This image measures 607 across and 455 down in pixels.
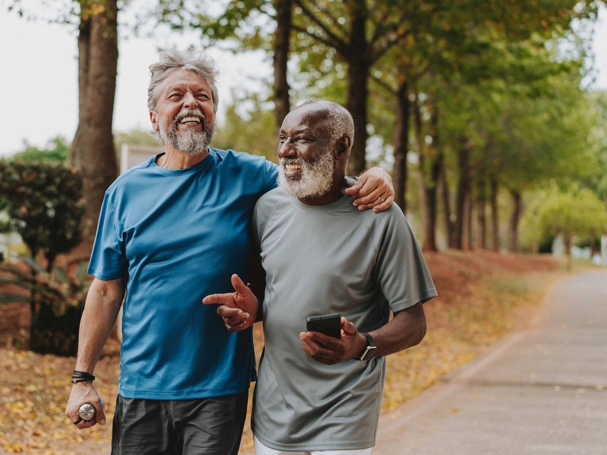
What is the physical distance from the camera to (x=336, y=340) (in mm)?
2737

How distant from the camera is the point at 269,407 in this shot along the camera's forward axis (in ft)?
10.1

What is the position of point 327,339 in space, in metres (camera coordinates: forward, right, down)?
(2.73, 0.08, 0.37)

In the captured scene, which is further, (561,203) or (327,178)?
(561,203)

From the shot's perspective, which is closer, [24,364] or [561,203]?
[24,364]

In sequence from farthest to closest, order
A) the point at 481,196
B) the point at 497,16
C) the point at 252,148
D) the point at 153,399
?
1. the point at 481,196
2. the point at 252,148
3. the point at 497,16
4. the point at 153,399

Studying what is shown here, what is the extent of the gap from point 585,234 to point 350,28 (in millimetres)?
48790

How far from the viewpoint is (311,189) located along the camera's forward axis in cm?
300

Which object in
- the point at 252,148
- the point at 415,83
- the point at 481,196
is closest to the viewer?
the point at 415,83

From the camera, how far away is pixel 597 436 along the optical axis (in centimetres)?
735

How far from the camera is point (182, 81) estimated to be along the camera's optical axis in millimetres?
3297

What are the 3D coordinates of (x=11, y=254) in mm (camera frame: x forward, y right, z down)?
(9927, -3516, 330)

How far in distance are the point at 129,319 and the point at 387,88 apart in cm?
2200

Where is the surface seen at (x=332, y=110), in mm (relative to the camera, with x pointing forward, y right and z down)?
(3065, 107, -431)

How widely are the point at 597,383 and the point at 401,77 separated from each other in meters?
12.4

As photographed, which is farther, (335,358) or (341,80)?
(341,80)

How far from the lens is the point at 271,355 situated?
3120 millimetres

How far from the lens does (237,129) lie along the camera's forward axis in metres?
37.2

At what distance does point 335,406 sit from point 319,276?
464 millimetres

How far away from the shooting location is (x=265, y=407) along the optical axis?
3102 millimetres

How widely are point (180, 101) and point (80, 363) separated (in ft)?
3.67

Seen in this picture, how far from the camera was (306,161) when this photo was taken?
301 centimetres

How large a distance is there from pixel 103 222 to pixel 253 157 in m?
0.68
